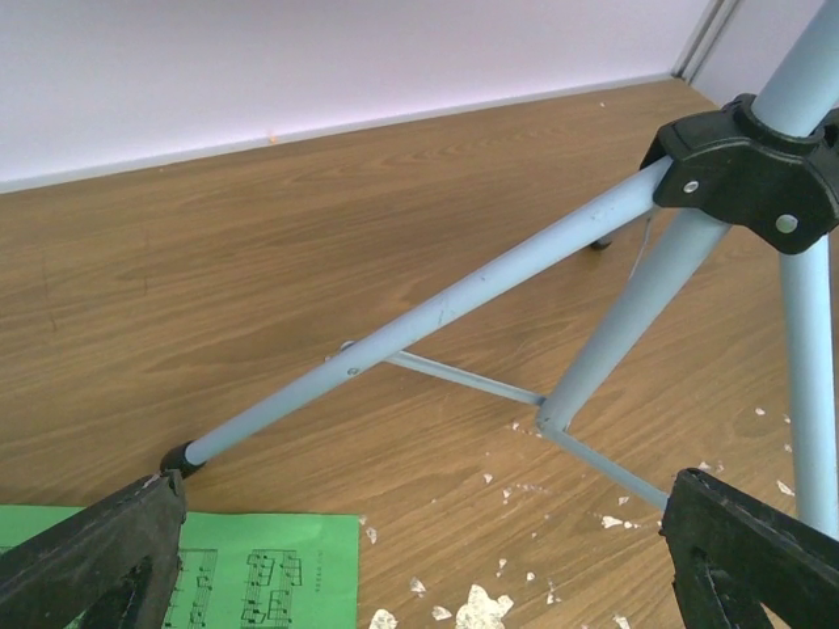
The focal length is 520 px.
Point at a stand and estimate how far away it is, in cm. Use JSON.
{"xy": [750, 164], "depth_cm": 15.4}
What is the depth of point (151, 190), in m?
0.452
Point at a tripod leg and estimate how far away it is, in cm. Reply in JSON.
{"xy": [695, 232], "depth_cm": 19.3}
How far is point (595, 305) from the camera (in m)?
0.446
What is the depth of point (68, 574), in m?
0.066
